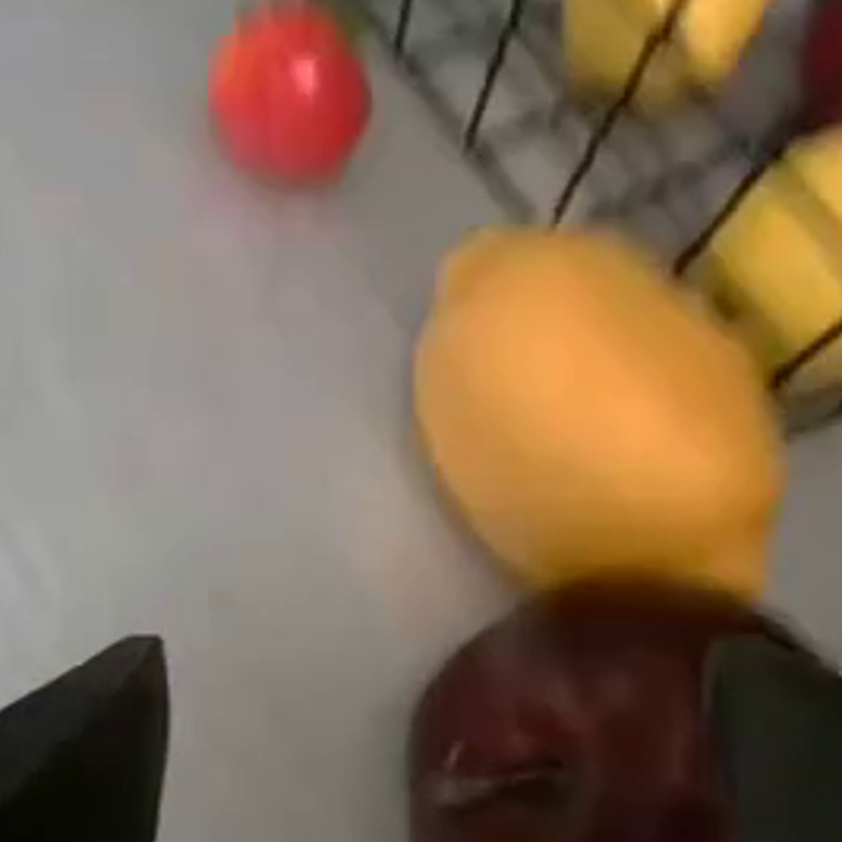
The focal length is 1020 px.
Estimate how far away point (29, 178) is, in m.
0.210
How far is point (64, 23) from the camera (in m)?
0.228
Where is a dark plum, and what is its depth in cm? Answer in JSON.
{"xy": [607, 802], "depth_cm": 14.0}
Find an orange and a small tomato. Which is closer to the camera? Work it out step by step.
Orange: at (594, 408), depth ~ 17.2 cm
Small tomato: at (285, 93), depth ~ 20.4 cm
Depths: 17.2 < 20.4
Closer: orange
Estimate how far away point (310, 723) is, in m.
0.183
